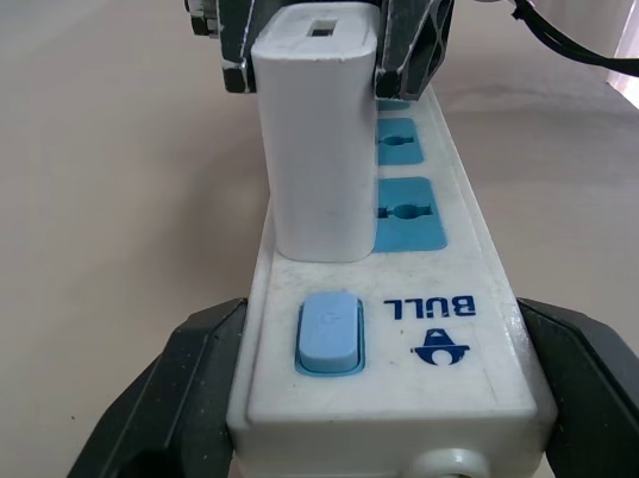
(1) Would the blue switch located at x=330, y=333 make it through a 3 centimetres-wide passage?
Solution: yes
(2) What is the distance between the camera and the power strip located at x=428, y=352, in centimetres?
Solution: About 8.8 centimetres from the camera.
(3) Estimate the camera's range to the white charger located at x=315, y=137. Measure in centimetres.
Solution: Somewhere near 8.6 centimetres.
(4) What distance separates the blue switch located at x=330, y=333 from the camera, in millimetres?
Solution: Roughly 89 millimetres from the viewpoint.
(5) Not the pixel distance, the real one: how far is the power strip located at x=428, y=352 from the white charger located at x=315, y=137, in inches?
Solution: They're about 1.8 inches apart.
